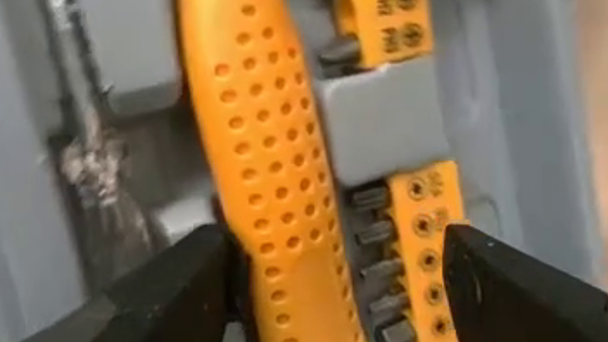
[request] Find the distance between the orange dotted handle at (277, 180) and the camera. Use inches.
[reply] 3.7 inches.
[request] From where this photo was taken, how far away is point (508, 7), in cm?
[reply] 11.9 centimetres.
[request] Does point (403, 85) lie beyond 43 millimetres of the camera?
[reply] Yes.
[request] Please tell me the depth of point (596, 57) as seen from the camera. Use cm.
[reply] 14.1 centimetres.
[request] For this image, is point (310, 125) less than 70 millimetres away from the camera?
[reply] No.
